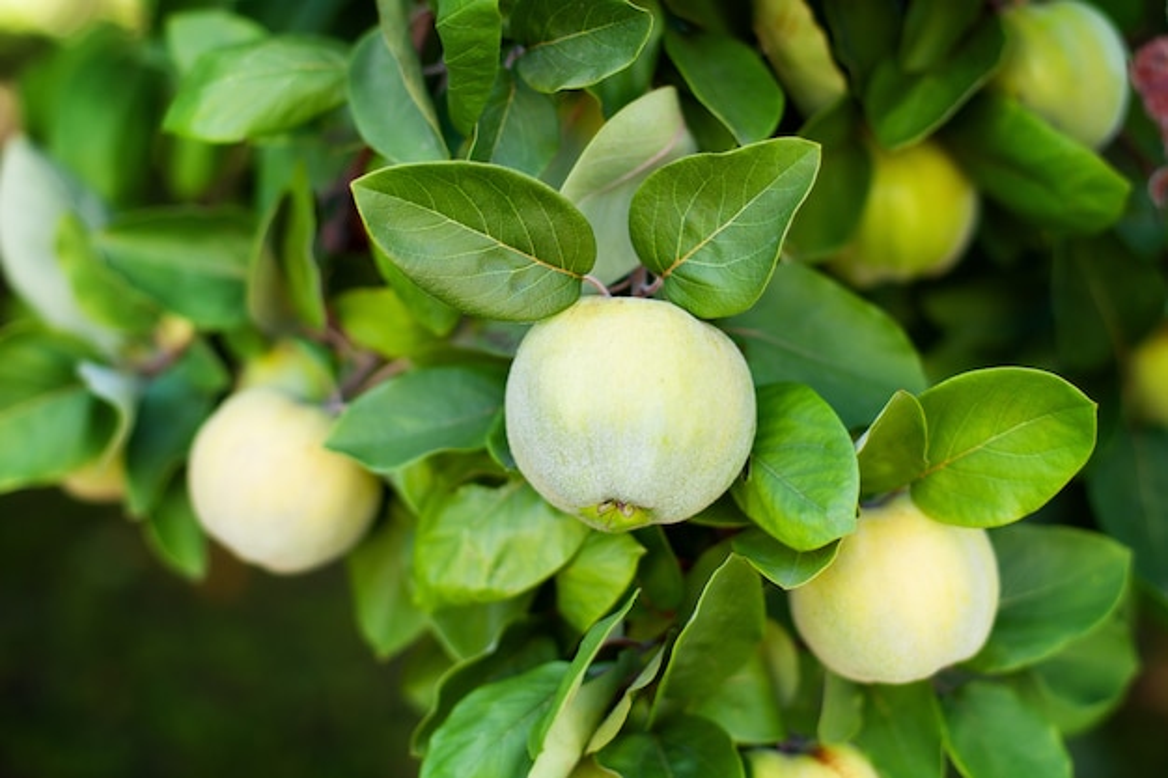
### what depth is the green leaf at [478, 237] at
Approximately 23.3 in.

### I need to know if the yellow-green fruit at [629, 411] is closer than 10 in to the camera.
No.

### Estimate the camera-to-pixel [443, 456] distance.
I'd say 27.5 in.

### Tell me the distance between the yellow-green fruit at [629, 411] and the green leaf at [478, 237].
Roughly 2.8 in in a straight line.

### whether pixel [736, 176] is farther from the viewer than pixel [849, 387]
No.

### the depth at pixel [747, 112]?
26.3 in or so.

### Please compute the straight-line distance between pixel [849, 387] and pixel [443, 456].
~5.9 in

